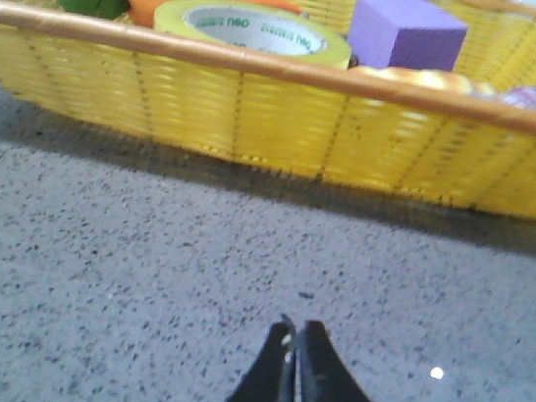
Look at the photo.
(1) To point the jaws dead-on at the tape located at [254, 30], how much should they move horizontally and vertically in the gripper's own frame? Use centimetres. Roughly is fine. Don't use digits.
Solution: left by two centimetres, up by eight centimetres
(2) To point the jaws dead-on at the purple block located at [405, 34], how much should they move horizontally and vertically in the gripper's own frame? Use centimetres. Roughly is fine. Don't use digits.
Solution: right by eight centimetres, up by eight centimetres
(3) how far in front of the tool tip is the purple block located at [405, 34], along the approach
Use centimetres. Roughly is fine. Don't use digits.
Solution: twenty-six centimetres
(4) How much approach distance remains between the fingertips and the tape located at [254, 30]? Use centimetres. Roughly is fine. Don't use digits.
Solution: twenty-four centimetres
